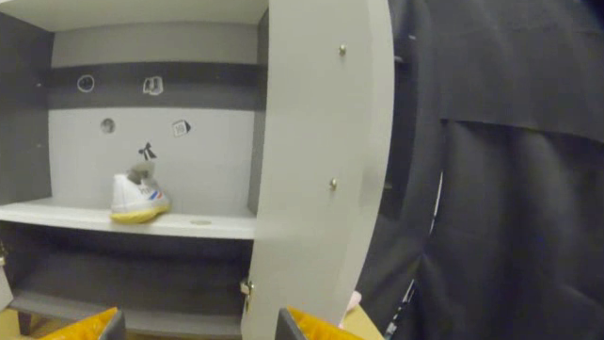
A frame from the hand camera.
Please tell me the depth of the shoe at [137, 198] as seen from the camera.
Approx. 37.1cm

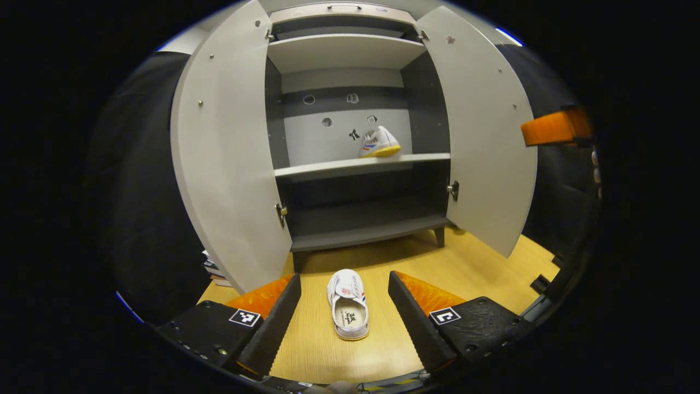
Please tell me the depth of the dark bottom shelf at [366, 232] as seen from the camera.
Approx. 45.4cm

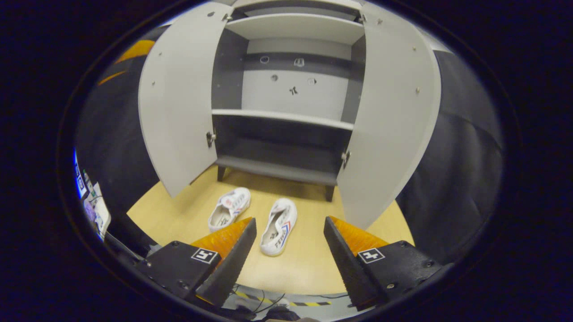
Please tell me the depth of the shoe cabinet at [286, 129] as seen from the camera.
Approx. 67.7cm

